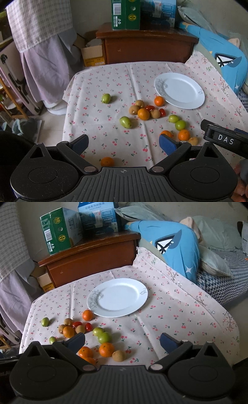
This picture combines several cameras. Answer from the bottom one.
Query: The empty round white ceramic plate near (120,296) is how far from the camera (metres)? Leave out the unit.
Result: 0.384
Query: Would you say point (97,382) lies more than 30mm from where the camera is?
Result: yes
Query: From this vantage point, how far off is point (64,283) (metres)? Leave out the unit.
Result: 0.514
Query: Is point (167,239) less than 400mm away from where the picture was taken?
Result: yes
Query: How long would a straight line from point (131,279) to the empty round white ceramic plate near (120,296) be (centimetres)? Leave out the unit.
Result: 10.0
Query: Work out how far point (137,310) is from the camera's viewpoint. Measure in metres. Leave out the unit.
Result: 0.333
